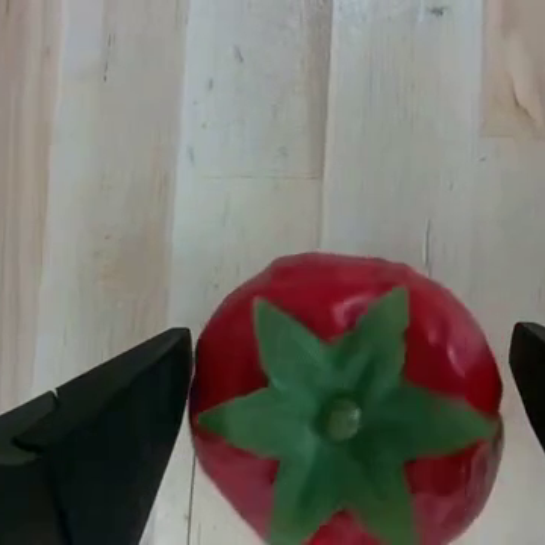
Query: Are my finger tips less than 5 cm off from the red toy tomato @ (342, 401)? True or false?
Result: true
